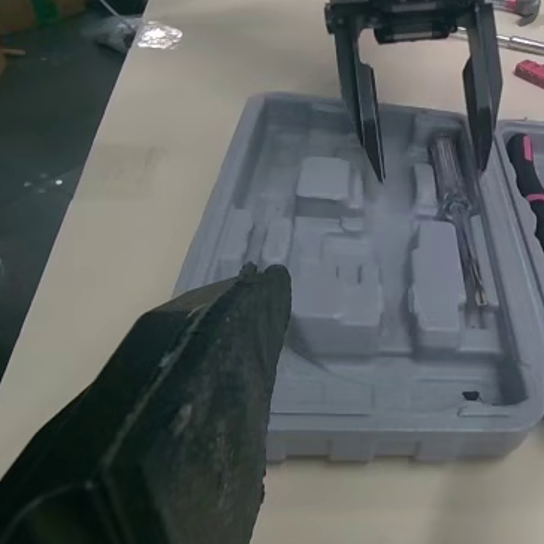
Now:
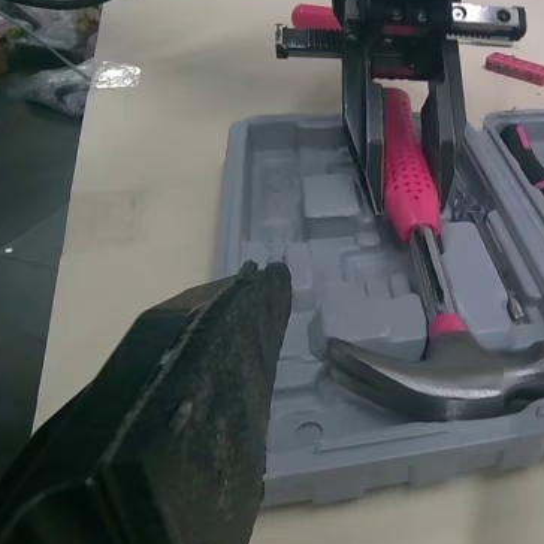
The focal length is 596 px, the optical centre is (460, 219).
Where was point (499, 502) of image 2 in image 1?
[412, 491]
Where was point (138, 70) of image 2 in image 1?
[180, 34]
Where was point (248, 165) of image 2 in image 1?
[256, 138]
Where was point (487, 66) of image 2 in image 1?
[517, 73]
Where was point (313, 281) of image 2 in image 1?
[287, 255]
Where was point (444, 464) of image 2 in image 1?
[365, 445]
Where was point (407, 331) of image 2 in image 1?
[361, 316]
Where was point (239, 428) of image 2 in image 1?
on the gripper
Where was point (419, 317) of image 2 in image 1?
[377, 305]
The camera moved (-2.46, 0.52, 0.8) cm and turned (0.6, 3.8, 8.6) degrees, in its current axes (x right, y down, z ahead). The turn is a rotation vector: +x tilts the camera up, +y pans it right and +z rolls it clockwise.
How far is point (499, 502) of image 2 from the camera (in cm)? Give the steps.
Match in image 1: (412, 491)
Lens distortion: small
Without the rotation = (412, 491) rotated by (-0.6, -3.8, -8.6) degrees = (414, 507)
Disparity in x = 414 - 499 = -85 px
Pixels from centre = 414 - 460 = -46 px
Depth = (focal length * move right - pixels from centre * move ahead) / disparity = (596 * (-2.46) - (-46) * 0.8) / (-85) = (-1466.16 - (-36.8)) / (-85) = -1429.36 / (-85) = 16.8 cm
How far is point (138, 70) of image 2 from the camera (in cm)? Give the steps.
Match in image 1: (180, 34)
Lens distortion: small
Without the rotation = (180, 34) rotated by (-0.6, -3.8, -8.6) degrees = (106, 83)
Disparity in x = 106 - 138 = -32 px
Pixels from centre = 106 - 460 = -354 px
Depth = (focal length * move right - pixels from centre * move ahead) / disparity = (596 * (-2.46) - (-354) * 0.8) / (-32) = (-1466.16 - (-283.2)) / (-32) = -1182.96 / (-32) = 37.0 cm
